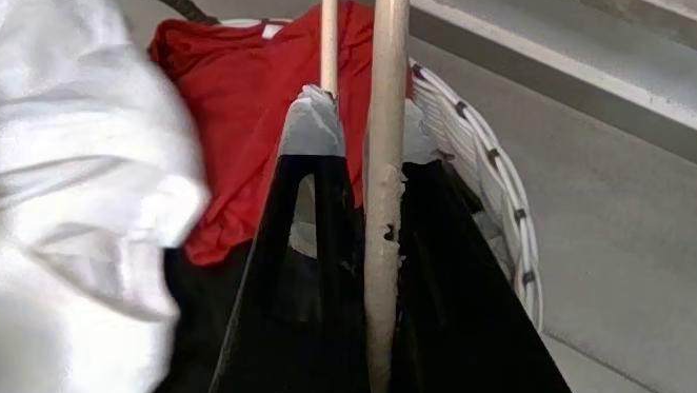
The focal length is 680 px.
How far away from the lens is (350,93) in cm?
41.9

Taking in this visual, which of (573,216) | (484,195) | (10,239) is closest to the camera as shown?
(10,239)

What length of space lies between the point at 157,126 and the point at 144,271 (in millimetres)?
82

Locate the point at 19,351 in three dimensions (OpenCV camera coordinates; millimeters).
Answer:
(-184, 87, 378)

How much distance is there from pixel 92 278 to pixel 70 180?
0.182ft

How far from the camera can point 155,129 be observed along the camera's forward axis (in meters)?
0.385

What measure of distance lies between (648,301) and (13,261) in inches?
24.07

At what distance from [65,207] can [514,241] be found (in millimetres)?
262

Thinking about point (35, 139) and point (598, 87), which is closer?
point (35, 139)

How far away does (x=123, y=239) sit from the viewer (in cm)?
37.7

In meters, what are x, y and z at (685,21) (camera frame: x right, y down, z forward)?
(0.247, -0.129, 0.514)

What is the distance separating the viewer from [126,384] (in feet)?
1.291

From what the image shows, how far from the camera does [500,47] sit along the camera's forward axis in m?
0.740

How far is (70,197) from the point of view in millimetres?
371

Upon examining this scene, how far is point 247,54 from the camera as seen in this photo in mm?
438

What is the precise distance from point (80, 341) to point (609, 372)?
545 mm

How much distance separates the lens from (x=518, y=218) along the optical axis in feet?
1.380

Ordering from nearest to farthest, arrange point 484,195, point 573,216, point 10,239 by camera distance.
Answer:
point 10,239 → point 484,195 → point 573,216

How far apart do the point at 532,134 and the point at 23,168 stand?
1.851 feet

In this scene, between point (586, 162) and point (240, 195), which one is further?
point (586, 162)

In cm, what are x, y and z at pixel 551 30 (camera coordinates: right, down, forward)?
(19.5, -16.2, 67.1)

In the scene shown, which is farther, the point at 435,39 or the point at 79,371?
the point at 435,39

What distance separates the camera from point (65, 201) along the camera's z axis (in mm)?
370
